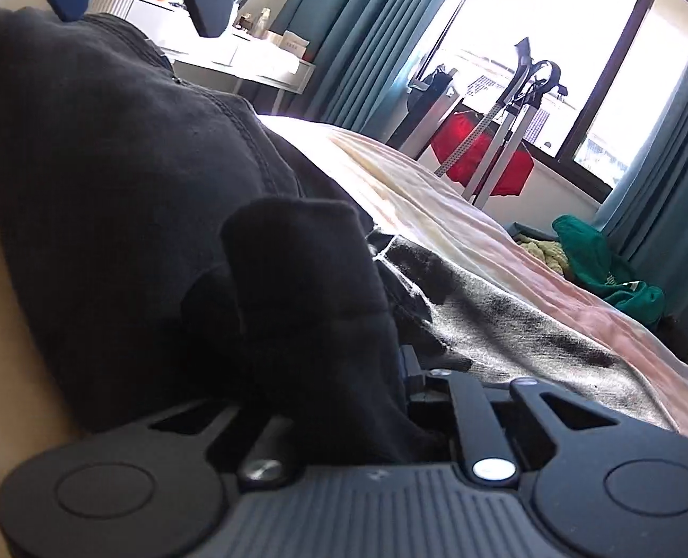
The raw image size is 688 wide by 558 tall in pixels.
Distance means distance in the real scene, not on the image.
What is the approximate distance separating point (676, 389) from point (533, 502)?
25.56 inches

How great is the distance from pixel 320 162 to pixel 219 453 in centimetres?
47.2

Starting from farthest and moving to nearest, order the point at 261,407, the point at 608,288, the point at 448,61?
the point at 448,61 → the point at 608,288 → the point at 261,407

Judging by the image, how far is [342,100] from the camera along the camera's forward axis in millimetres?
1789

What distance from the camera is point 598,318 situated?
0.522 metres

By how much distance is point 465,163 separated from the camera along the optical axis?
1.302 meters

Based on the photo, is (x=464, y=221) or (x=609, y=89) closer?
(x=464, y=221)

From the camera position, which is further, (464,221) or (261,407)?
(464,221)

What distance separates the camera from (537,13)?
152.9 cm

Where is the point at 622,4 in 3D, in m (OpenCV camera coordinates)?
(1.390, -1.417, 1.282)

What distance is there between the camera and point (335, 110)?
5.944ft

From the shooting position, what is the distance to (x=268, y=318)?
6.9 cm

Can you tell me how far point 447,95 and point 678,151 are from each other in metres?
1.146

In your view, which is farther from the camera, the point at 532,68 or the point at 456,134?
the point at 456,134

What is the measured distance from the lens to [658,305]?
42.65 inches

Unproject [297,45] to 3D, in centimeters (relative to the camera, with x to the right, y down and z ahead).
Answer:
(-24.8, -111.2, 165.8)

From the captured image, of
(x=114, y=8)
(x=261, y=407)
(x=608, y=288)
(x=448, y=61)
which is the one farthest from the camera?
(x=448, y=61)

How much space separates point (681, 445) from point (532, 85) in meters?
1.252

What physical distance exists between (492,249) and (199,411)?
53.4 cm

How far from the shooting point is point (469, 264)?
1.505 ft

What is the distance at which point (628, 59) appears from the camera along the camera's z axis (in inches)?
53.05

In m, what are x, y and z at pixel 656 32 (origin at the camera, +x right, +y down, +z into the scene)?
(1.537, -1.246, 1.223)

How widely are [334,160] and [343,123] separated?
1403mm
